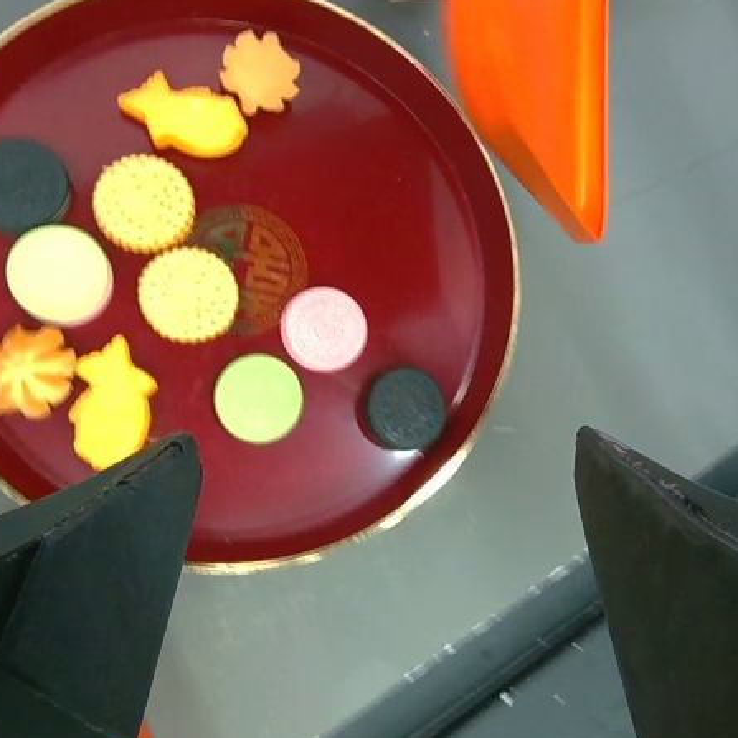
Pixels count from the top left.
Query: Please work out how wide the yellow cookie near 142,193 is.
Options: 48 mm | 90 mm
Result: 48 mm
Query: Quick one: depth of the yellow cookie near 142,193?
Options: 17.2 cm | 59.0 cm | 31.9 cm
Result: 31.9 cm
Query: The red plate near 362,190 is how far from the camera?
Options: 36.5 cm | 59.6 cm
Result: 36.5 cm
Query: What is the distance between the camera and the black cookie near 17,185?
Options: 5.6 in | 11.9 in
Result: 11.9 in
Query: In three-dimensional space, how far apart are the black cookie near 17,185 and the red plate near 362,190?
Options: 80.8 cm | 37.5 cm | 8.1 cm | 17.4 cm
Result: 17.4 cm
